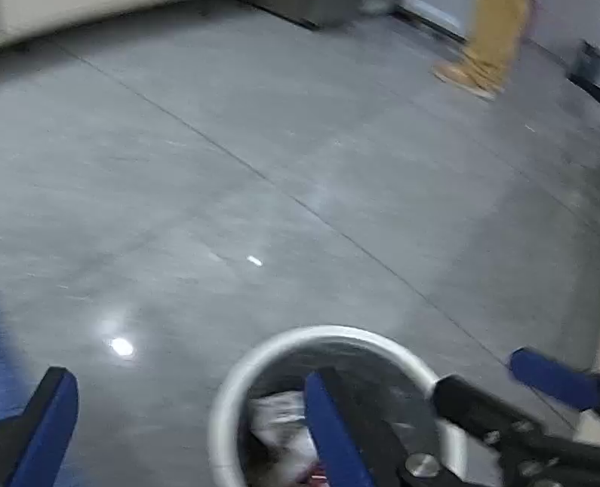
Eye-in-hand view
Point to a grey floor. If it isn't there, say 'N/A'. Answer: <199, 199>
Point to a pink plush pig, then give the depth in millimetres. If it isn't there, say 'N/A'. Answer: N/A
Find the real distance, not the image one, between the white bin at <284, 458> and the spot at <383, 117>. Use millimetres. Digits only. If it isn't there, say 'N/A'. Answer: 1195
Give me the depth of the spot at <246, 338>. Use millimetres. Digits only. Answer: 762
